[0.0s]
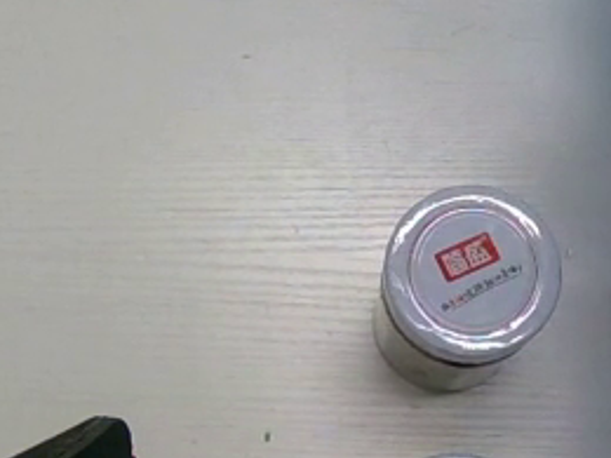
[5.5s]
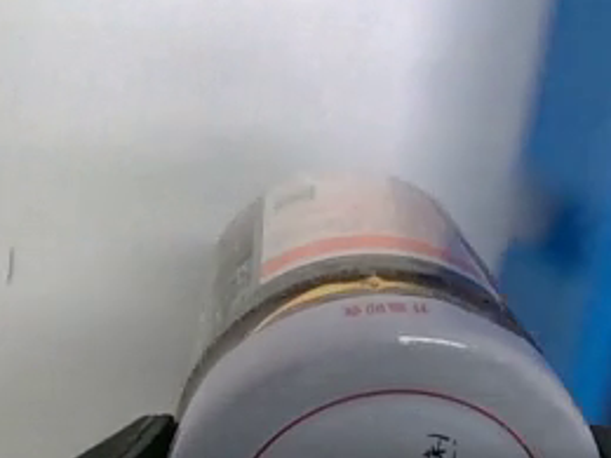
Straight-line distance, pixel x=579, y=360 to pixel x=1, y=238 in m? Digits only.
0.200
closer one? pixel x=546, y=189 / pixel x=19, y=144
pixel x=546, y=189
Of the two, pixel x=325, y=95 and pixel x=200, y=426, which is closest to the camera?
pixel x=200, y=426
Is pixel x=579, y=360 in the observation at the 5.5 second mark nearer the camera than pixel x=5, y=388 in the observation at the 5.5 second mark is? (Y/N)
Y
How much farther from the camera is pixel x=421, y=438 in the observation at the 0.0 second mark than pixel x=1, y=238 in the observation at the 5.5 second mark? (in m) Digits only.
0.057
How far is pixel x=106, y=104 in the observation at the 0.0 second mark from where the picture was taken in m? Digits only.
0.437
